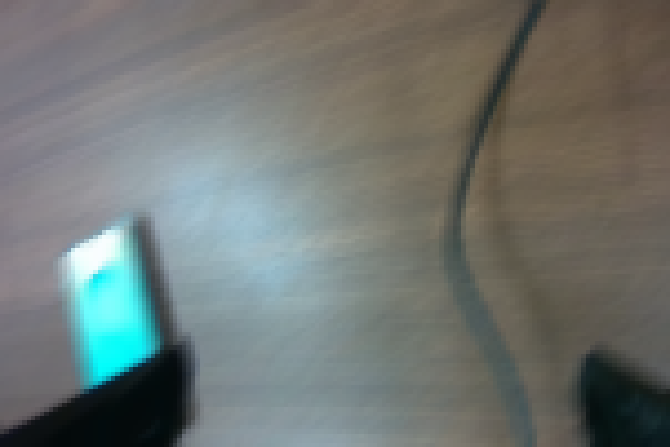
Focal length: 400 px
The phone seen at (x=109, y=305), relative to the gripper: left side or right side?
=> left
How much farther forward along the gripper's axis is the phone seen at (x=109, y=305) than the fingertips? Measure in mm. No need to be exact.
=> 144 mm
